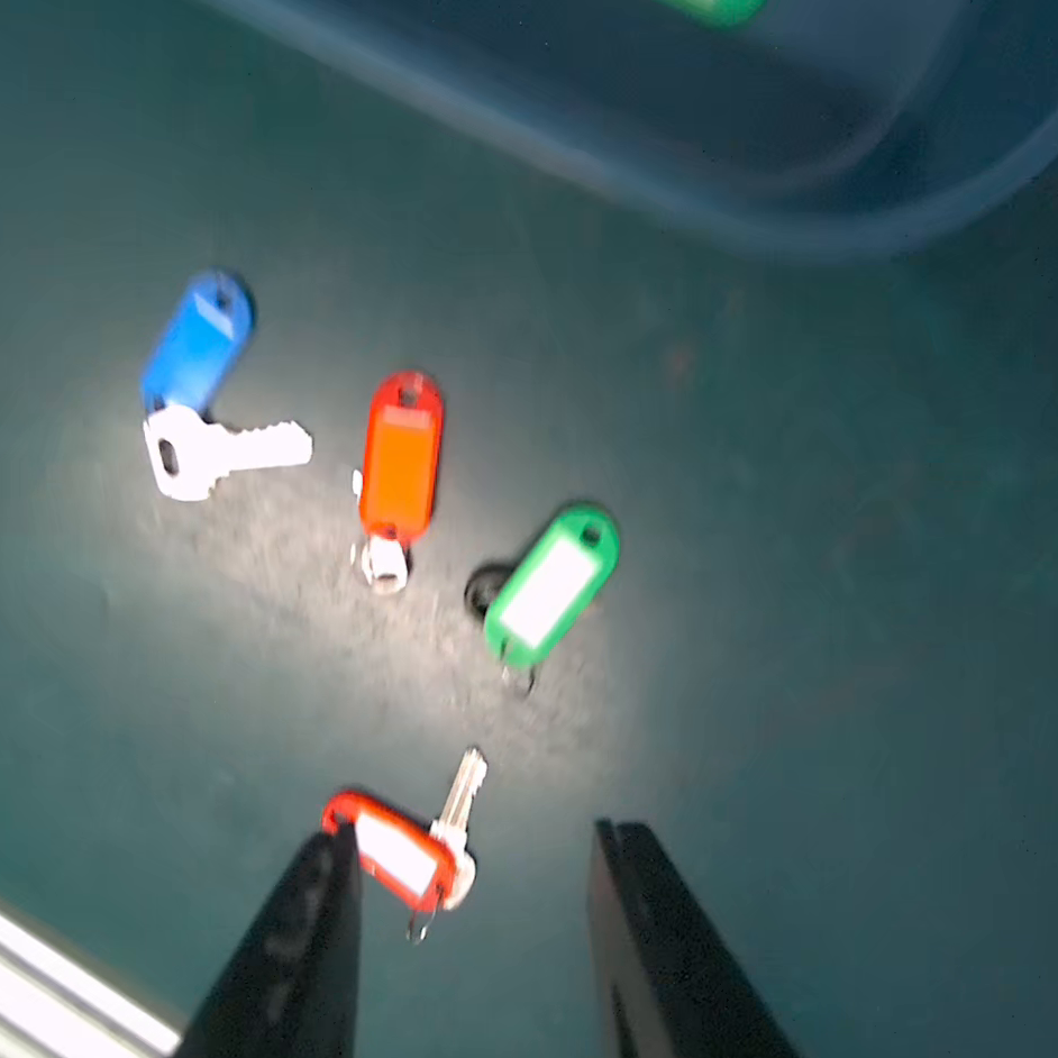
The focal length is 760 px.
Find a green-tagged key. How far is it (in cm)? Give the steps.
Location: (561, 576)
Endpoints: (497, 656), (607, 515)
Span in pixels = sqrt((607 - 497)^2 + (656 - 515)^2) = 179 px
True span: about 5.1 cm
Distance from the camera = focal length * true span / span in pixels = 760 * 5.1 / 179 = 21.7 cm
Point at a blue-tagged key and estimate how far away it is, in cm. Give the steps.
Location: (208, 333)
Endpoints: (170, 404), (236, 279)
Span in pixels = sqrt((236 - 170)^2 + (404 - 279)^2) = 141 px
True span: about 4.2 cm
Distance from the camera = focal length * true span / span in pixels = 760 * 4.2 / 141 = 22.6 cm
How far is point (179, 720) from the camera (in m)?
0.260
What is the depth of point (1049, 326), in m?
0.193
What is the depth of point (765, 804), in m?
0.230
